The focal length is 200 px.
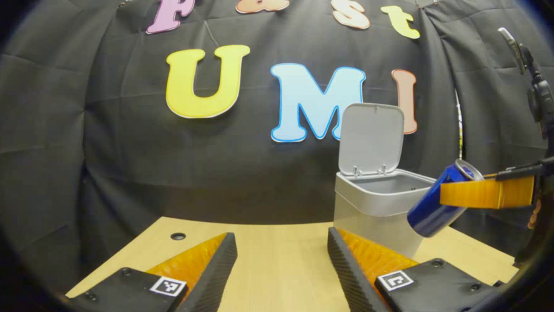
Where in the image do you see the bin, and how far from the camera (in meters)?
(377, 206), 0.331 meters

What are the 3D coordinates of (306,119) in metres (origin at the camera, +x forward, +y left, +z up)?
(0.743, -0.115, 0.159)

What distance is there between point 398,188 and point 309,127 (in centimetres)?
41.2

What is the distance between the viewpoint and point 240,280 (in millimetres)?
427

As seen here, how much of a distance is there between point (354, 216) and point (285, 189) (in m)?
0.390

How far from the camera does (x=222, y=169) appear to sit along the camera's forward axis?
75.3 cm

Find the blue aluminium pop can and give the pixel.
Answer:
(430, 212)

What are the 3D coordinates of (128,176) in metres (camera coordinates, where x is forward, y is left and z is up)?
(0.739, 0.685, -0.116)

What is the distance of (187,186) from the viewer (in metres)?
0.756

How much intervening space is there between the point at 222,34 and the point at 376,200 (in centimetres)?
88.6

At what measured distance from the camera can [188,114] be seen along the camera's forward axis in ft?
2.371

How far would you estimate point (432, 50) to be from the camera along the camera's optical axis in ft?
2.407

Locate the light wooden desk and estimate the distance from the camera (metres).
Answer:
(278, 297), 0.364 metres

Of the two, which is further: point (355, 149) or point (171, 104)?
point (171, 104)

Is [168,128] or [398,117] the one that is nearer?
[398,117]

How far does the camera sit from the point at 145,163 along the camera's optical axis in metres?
0.736

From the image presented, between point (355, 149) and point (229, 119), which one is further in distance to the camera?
point (229, 119)

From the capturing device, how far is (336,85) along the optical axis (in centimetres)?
73.2

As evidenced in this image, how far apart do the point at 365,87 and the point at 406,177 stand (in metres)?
0.479

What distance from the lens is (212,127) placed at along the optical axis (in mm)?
734
